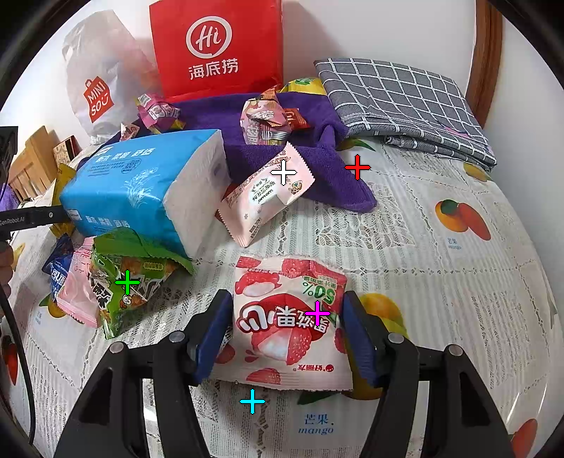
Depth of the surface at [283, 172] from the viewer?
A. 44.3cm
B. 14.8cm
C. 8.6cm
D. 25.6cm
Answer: B
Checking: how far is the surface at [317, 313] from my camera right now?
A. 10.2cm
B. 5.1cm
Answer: A
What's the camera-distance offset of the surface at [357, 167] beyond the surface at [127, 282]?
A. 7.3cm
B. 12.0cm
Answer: B
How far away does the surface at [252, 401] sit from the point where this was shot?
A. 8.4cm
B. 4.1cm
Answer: A
